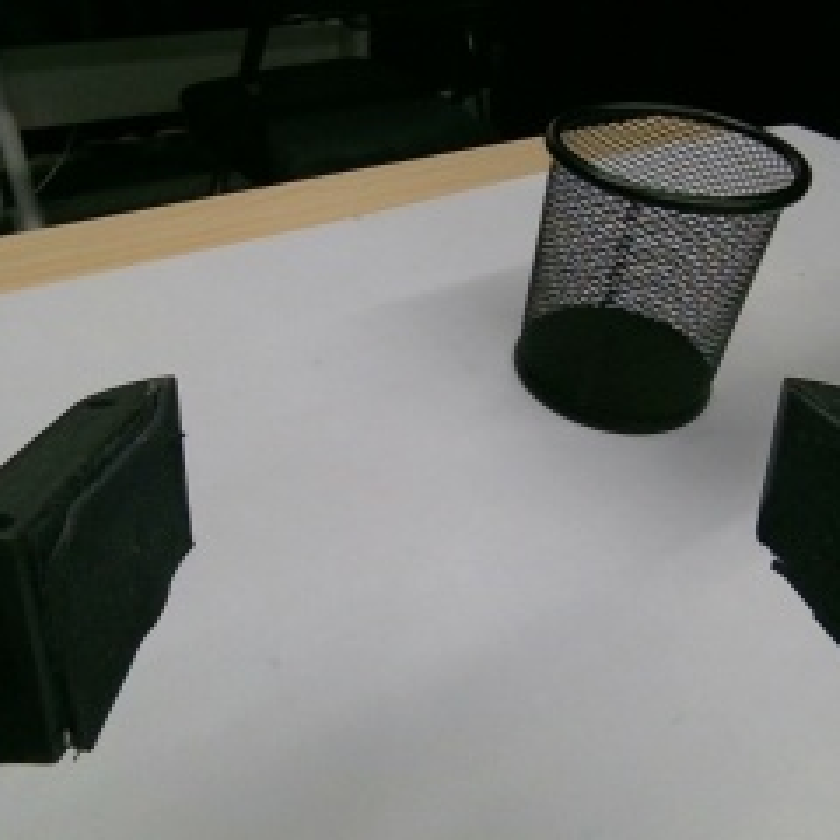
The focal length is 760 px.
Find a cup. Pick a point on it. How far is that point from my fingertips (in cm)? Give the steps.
Where the fingertips would meet: pixel (494, 433), depth ≈ 11.2 cm
Cup: pixel (621, 358), depth ≈ 27.8 cm
Forward = object depth - fingertip depth = 27.8 - 11.2 = 16.6 cm
Right of the fingertips ≈ 6.1 cm
Down from the fingertips ≈ -2.4 cm
Distance = √(forward² + right² + down²) = √(16.6² + 6.1² + (-2.4)²) = 17.8 cm
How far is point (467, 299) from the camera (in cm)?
36.3
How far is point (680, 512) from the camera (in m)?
0.267
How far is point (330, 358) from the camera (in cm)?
32.1
